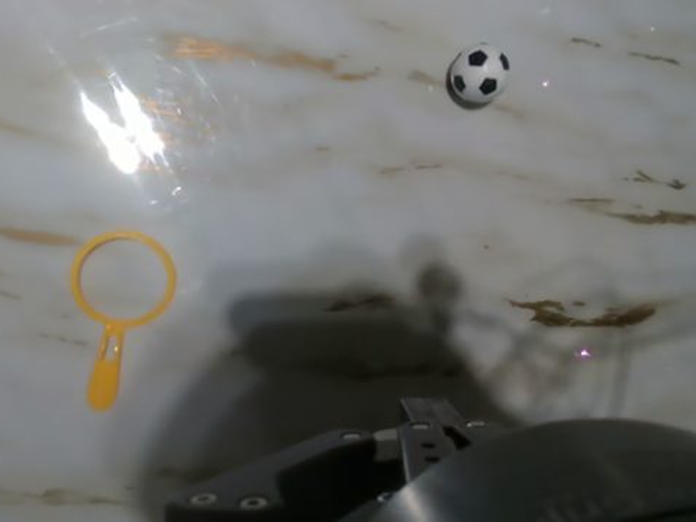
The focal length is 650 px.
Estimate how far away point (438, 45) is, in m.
0.420
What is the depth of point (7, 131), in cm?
37.9
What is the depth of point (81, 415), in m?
0.402
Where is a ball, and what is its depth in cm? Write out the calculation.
Pixel: (479, 71)
Edge pixels: (448, 73), (506, 73)
Size in pixels = 506 − 448 = 58 px
Real size ≈ 3.4 cm
Depth = focal length × real size ÷ size in pixels = 650 × 3.4 ÷ 58 = 38.1 cm
